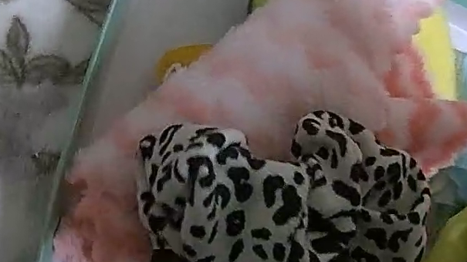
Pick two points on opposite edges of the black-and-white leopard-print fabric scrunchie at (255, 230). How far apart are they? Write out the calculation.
Physical size ≈ 7.5 cm
Edges: (153, 247), (420, 168)
Size in pixels = √((420 - 153)² + (247 - 168)²) = 278 px
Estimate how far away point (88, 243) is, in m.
0.137
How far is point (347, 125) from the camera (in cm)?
12.9
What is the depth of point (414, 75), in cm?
17.9
